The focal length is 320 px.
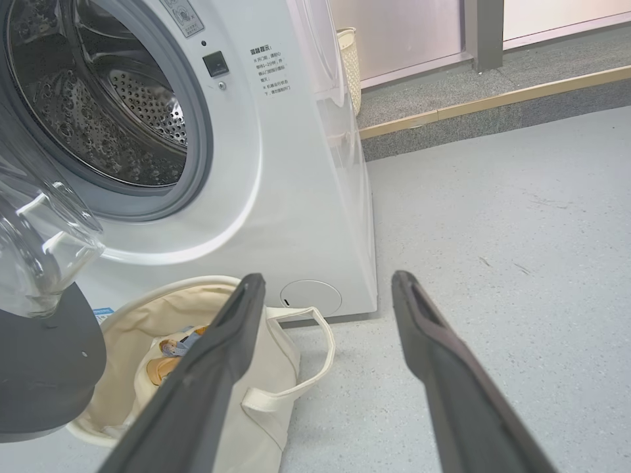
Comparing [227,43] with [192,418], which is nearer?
[192,418]

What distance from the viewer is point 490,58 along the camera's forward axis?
3.431 ft

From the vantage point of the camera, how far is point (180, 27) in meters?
0.34

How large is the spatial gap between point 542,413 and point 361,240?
0.35m

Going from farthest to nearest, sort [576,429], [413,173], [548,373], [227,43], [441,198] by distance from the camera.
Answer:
1. [413,173]
2. [441,198]
3. [548,373]
4. [576,429]
5. [227,43]

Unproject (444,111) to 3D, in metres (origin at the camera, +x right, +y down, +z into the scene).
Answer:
(0.392, -0.384, 0.969)

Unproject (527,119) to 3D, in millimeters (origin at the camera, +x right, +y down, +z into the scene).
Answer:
(648, -358, 952)

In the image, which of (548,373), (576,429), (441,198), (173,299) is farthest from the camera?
(441,198)

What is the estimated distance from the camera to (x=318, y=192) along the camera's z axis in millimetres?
438

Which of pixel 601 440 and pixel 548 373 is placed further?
pixel 548 373

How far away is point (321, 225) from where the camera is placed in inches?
18.79

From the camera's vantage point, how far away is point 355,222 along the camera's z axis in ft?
1.66

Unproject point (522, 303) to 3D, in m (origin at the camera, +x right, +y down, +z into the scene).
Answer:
(0.370, 0.121, 0.559)

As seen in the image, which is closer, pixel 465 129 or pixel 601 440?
pixel 601 440

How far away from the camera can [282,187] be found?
1.441 ft

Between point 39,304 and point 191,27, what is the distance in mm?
327

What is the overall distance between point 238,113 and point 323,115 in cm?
10.4

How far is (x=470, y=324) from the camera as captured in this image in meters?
0.56

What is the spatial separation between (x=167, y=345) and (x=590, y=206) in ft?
2.84

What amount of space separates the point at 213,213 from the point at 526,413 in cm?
54.0

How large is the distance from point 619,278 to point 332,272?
19.90 inches

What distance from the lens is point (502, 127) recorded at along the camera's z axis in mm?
977

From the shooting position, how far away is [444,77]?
1.13m
